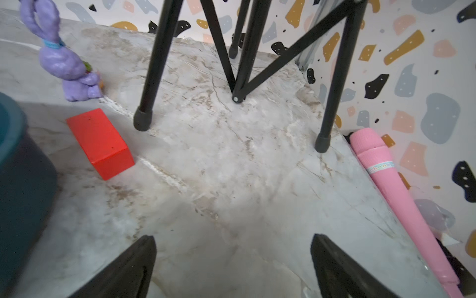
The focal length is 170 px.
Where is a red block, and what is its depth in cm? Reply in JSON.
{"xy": [104, 147], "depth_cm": 14.2}
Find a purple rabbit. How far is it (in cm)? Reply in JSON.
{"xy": [60, 61], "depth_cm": 16.5}
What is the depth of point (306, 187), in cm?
19.7
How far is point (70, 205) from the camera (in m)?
0.136
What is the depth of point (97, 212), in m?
0.137
